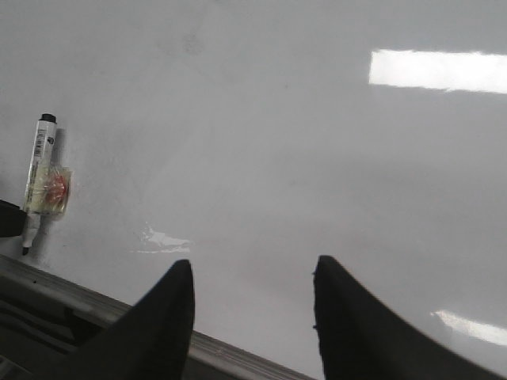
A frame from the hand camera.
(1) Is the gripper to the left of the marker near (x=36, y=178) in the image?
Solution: No.
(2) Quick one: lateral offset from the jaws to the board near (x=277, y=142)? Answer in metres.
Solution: 0.019 m right.
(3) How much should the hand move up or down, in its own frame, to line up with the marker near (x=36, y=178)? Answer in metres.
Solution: 0.052 m down.
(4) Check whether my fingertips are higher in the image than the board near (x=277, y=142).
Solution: No.
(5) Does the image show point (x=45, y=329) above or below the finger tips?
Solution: Below.
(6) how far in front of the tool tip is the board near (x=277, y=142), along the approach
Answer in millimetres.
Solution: About 199 mm.
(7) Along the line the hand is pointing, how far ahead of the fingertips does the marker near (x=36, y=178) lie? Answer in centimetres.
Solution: About 24.0 cm.
